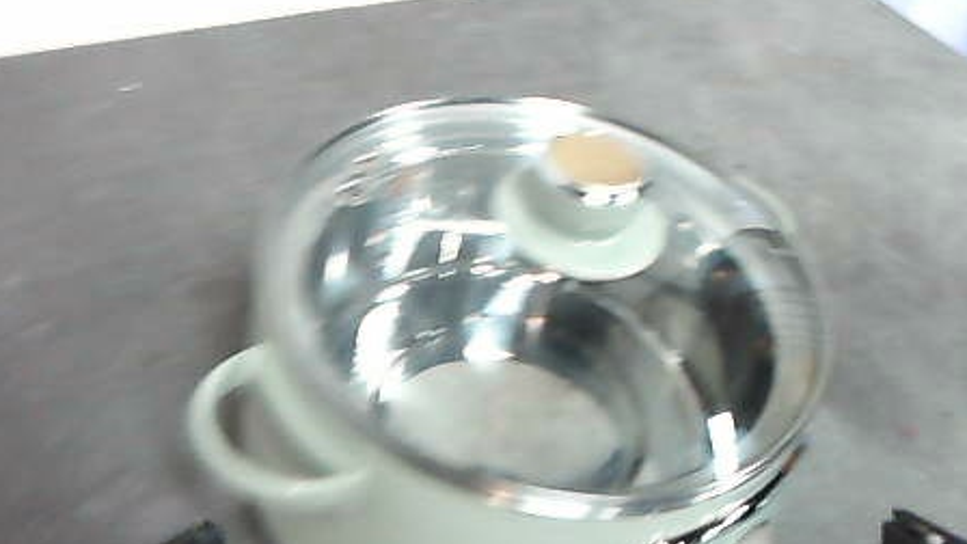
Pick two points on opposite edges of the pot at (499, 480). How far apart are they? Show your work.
Actual size ≈ 21.8 cm
Edge pixels: (253, 280), (776, 495)
Size in the image = √((776 - 253)² + (495 - 280)²) = 565 px
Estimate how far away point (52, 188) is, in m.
0.58
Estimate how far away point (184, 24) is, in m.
0.71
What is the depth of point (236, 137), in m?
0.65
